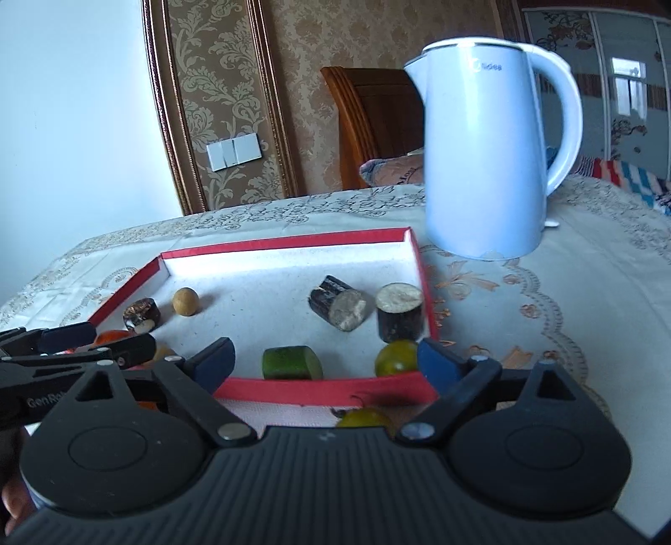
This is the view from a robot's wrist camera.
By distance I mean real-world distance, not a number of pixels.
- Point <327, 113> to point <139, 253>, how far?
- Straight line: 93.4 cm.
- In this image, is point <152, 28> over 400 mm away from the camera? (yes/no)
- yes
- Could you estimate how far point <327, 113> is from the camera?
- Somewhere near 114.4 cm.
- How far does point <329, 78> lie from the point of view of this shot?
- Point <329, 78> sits about 105.4 cm away.
